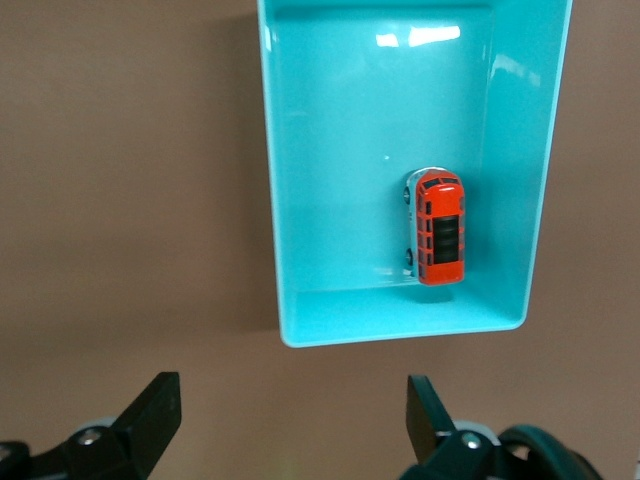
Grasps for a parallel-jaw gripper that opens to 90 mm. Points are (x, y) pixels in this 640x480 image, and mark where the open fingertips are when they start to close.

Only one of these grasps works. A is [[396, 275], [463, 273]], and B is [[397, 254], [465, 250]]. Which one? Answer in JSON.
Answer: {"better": "B", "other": "off_balance"}

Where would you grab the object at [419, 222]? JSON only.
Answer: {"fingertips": [[398, 240], [466, 223]]}

